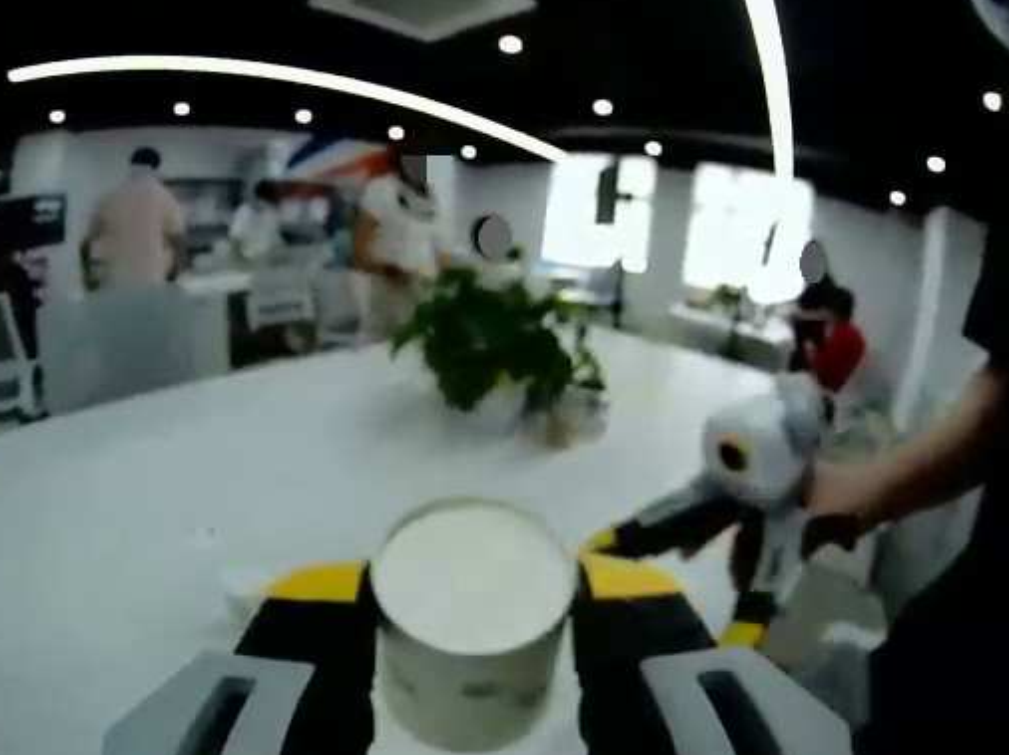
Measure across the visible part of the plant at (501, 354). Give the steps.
Actual size ≈ 28.7 cm
Edge pixels: (457, 407), (553, 293)
Apparent size = sqrt((553 - 457)^2 + (407 - 293)^2) = 149 px
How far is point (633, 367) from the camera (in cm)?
138.2
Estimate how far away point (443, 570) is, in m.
0.097
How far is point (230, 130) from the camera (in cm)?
376.6
